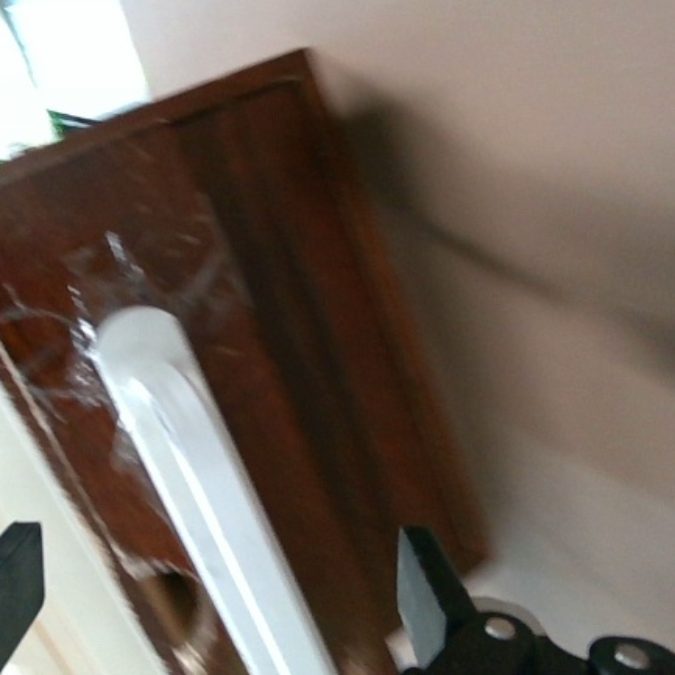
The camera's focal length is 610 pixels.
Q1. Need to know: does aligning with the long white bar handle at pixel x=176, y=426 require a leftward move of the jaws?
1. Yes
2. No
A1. 1. Yes

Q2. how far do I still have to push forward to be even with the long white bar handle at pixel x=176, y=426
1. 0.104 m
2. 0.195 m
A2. 1. 0.104 m

